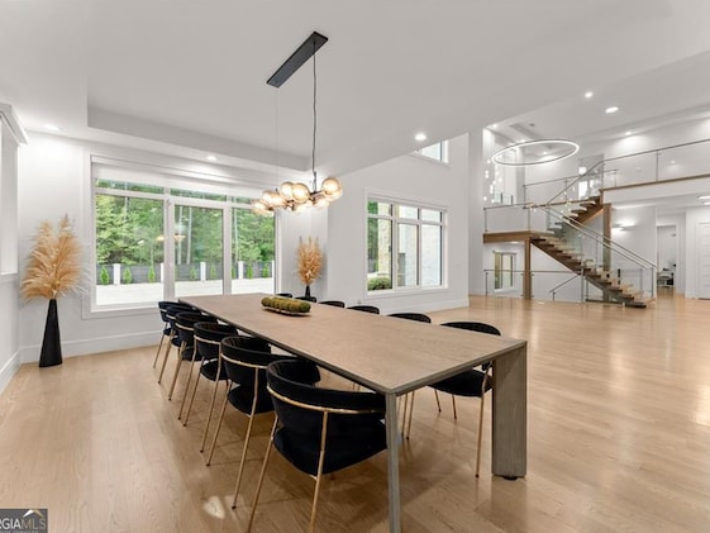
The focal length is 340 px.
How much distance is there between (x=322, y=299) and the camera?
277 inches

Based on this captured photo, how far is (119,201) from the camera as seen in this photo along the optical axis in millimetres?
5342

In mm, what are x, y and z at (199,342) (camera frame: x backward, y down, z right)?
(-2633, 578, -1178)

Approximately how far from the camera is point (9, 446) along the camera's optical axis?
253 cm

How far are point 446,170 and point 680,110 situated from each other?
7.43m

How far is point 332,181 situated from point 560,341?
448cm

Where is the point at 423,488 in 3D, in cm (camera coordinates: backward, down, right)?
(-195, 130, 41)

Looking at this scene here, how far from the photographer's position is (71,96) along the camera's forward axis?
3.64 m

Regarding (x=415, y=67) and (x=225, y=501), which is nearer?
(x=225, y=501)

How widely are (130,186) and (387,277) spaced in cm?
527

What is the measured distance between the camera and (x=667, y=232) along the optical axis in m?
11.9

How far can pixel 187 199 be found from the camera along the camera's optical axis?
5867 mm

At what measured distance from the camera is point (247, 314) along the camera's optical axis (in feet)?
10.7

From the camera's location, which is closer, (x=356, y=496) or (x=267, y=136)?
(x=356, y=496)

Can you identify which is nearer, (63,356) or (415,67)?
(415,67)

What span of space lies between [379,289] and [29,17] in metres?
6.53

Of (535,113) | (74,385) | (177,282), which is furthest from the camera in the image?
(535,113)

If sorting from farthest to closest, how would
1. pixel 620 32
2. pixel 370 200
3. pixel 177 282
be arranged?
pixel 370 200
pixel 177 282
pixel 620 32

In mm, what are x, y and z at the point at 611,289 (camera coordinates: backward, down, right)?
(-9069, 636, 7248)

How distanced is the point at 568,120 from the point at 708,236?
544cm

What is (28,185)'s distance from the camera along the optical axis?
4.51 m

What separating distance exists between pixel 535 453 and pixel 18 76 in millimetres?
5396

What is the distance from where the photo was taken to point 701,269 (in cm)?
988
